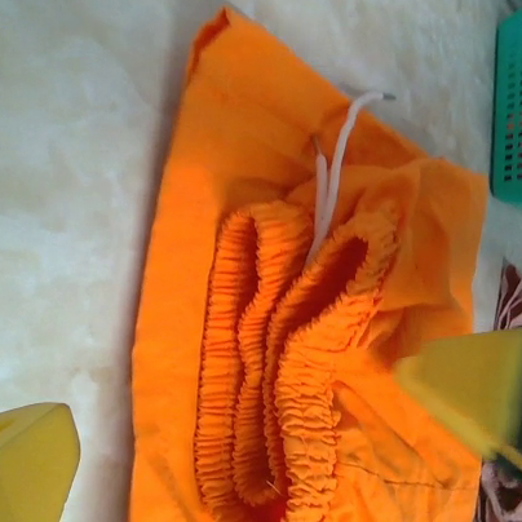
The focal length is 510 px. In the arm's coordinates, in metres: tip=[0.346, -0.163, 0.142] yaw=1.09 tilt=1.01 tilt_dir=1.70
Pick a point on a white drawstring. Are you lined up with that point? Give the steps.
White drawstring: at (326, 184)
Going straight down, the gripper lands at: (12, 358)
Error right in the image ≈ 0.124 m
Error up in the image ≈ 0.072 m
Image right, in the arm's axes = (cos(yaw), sin(yaw)) = (cos(1.09), sin(1.09)) = (0.462, 0.887)
Image up, in the arm's axes = (-sin(yaw), cos(yaw)) = (-0.887, 0.462)
Move = error right × image right + error up × image up = 0.124 × (0.462, 0.887) + 0.072 × (-0.887, 0.462) = (-0.007, 0.143) m
Goal = tip + move = (0.346, -0.163) + (-0.007, 0.143) = (0.339, -0.020) m
Length of the move = √((-0.007)² + 0.143²) = 0.143 m
Lined up (within 0.02 m)? 0.143 ≥ 0.02, so no
